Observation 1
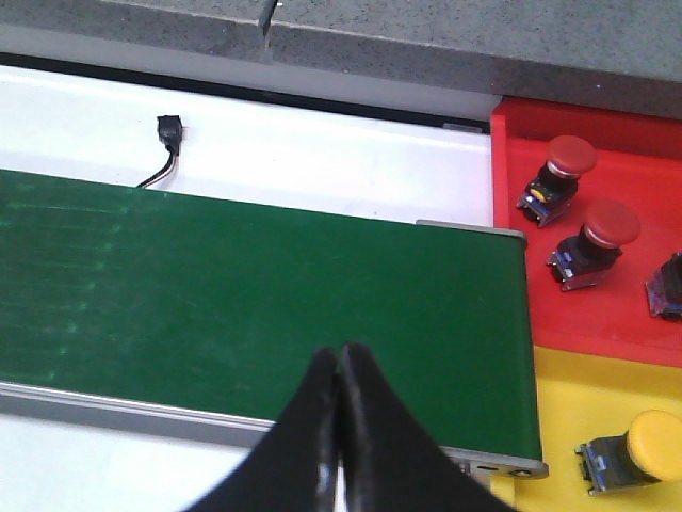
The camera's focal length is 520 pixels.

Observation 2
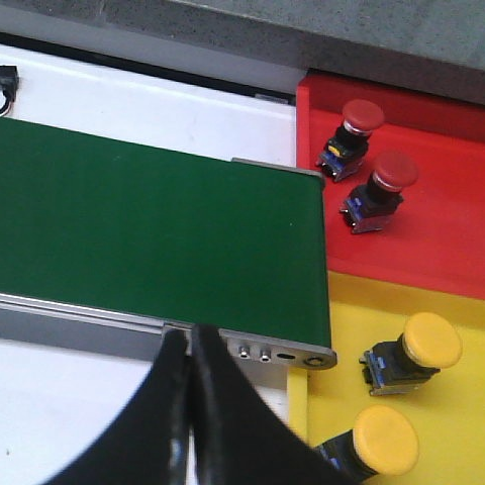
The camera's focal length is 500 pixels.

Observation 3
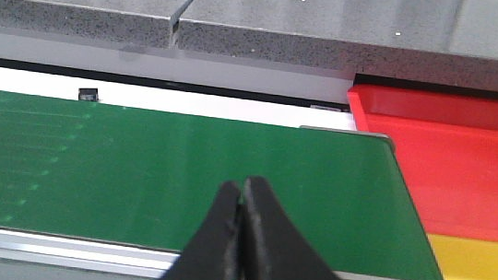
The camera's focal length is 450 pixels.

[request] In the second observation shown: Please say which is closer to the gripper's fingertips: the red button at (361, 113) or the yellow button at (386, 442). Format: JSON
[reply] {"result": "yellow button"}
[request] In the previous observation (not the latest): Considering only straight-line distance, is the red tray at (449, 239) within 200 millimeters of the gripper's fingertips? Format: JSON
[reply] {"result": false}
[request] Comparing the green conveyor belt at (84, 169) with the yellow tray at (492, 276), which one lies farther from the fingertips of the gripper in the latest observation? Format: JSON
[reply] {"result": "yellow tray"}
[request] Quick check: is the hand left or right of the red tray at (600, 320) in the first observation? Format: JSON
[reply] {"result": "left"}
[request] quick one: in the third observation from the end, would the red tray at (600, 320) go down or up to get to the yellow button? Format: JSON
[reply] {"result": "down"}
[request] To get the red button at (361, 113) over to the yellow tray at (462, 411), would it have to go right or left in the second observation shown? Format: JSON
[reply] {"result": "right"}
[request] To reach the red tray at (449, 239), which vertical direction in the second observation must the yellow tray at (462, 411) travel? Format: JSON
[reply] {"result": "up"}
